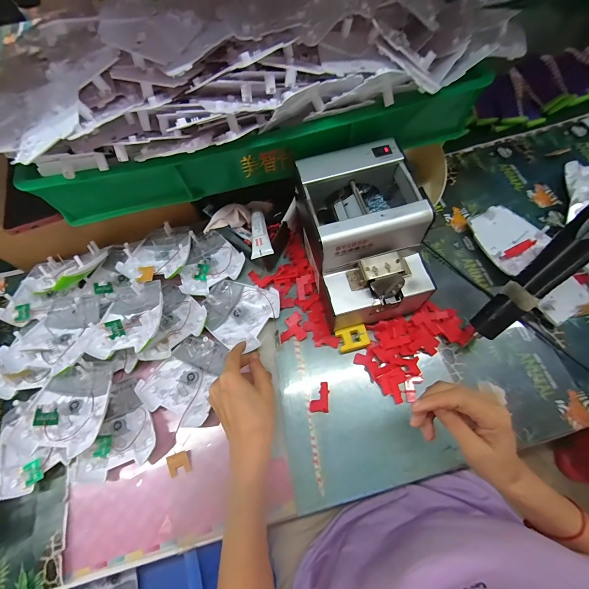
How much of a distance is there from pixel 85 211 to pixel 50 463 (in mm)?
313

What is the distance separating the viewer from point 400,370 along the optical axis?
383 millimetres

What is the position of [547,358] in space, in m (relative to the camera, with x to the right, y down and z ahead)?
(0.322, 0.082, 0.381)

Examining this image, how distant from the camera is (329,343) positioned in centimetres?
40.9

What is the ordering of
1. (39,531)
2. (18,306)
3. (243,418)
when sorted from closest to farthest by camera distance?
1. (243,418)
2. (39,531)
3. (18,306)

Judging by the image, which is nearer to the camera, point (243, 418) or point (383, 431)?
point (243, 418)

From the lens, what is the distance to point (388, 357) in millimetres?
388

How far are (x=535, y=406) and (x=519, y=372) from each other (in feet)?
0.13

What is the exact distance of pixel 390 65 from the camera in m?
0.30

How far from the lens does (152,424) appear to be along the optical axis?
0.37 metres

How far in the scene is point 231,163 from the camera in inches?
16.04

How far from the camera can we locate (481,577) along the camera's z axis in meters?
0.26

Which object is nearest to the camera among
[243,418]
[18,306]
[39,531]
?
[243,418]

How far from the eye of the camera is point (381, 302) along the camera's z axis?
35.1 centimetres

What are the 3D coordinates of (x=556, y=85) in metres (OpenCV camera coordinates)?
(0.447, -0.355, 0.509)

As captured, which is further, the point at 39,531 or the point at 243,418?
the point at 39,531

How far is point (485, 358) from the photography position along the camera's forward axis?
0.39 metres

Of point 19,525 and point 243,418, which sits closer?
point 243,418

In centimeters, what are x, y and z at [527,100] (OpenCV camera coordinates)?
(40.9, -34.1, 52.5)

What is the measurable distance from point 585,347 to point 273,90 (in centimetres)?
48.4

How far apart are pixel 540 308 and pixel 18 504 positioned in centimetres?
69.7

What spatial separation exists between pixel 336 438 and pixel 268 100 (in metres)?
0.38

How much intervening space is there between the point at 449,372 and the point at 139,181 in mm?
448
